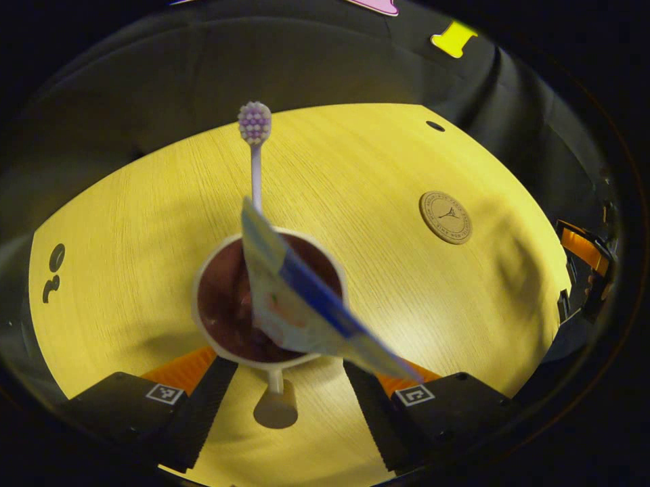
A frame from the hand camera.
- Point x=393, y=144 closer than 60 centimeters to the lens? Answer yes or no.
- yes
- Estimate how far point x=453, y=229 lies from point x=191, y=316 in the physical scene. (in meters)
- Straight line: 0.344 meters.
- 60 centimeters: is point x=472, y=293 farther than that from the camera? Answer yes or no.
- no
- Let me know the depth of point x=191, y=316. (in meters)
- About 0.164 meters.
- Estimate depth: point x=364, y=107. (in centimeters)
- Close to 40.9 centimeters.
